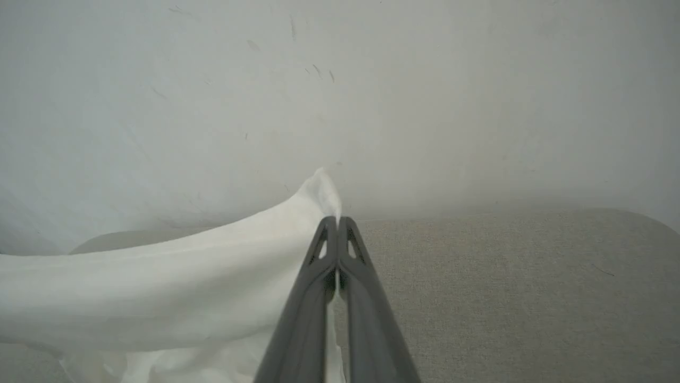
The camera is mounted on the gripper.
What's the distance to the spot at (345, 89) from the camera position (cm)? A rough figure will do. I'd estimate 38 centimeters.
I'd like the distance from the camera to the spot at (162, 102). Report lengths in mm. Maybe 444 millimeters.
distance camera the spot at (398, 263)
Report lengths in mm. Its depth is about 342 millimeters.
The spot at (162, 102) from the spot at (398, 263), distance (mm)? Looks like 466 millimeters.
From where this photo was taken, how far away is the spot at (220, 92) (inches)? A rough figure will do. About 16 inches.
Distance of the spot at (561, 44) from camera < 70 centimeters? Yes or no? Yes
